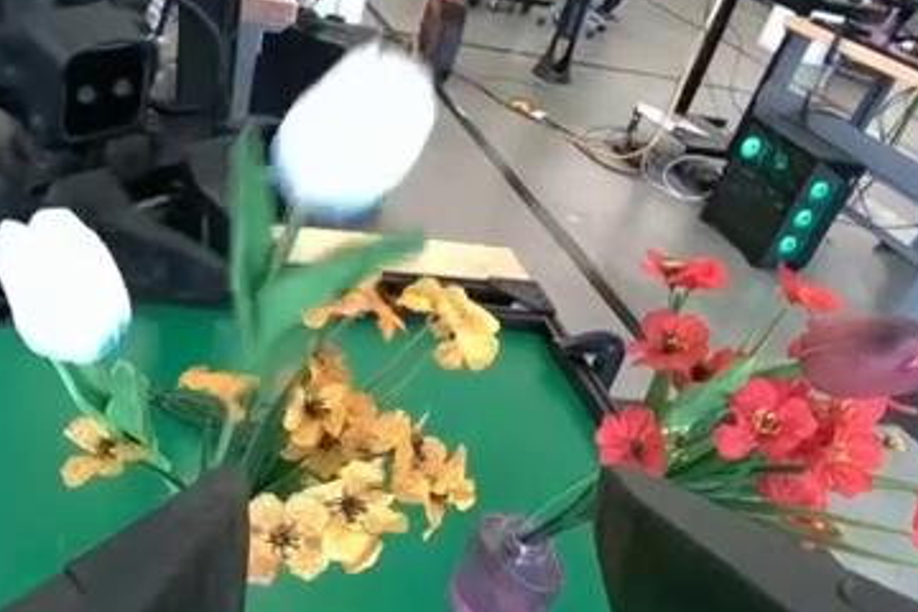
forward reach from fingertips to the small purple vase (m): 0.351
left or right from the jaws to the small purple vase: right
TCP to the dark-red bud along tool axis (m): 0.188
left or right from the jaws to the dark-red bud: right
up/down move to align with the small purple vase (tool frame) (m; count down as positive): 0.256
